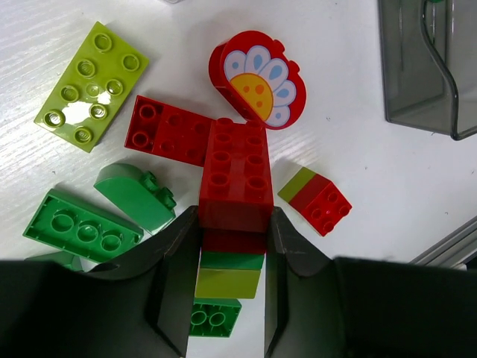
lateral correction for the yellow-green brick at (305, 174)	right
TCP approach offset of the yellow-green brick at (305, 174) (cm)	6.6
